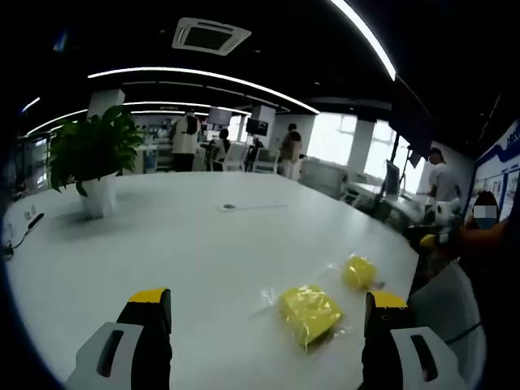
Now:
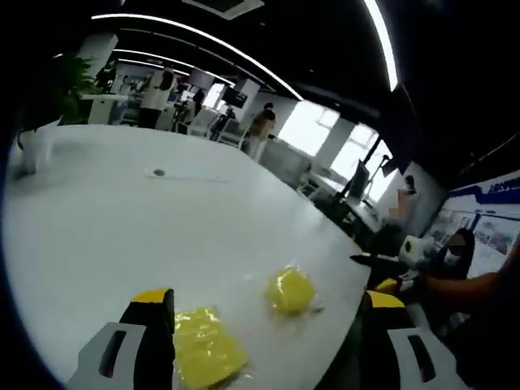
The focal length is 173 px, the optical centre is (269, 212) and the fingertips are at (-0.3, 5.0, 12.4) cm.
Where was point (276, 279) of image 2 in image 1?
[348, 265]
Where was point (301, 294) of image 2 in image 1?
[367, 271]
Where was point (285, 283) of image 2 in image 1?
[355, 266]
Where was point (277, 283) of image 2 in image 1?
[350, 267]
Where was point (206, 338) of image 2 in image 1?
[317, 300]
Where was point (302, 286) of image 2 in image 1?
[367, 267]
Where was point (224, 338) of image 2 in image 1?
[327, 299]
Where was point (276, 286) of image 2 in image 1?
[350, 269]
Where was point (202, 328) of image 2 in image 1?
[312, 294]
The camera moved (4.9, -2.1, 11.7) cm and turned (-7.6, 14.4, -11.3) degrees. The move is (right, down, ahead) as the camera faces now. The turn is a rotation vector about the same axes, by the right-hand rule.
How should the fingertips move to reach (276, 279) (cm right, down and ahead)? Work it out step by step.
Match in image 1: (348, 265)
Lens distortion: too large to triangulate
Depth ≈ 26.6 cm
Right of the camera ≈ 1.2 cm
Down from the camera ≈ 11.0 cm
Offset = (right, down, depth) - fingertips = (1.2, 11.0, 26.6) - (-0.3, 5.0, 12.4) = (1.5, 6.0, 14.2) cm
Is that point where the fingertips would close? no
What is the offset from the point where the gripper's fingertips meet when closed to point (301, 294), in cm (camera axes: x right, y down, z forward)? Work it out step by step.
Match in image 1: (367, 271)
Lens distortion: too large to triangulate
Depth ≈ 25.5 cm
Right of the camera ≈ 5.3 cm
Down from the camera ≈ 13.4 cm
Offset = (right, down, depth) - fingertips = (5.3, 13.4, 25.5) - (-0.3, 5.0, 12.4) = (5.6, 8.4, 13.1) cm
Is that point where the fingertips would close? no
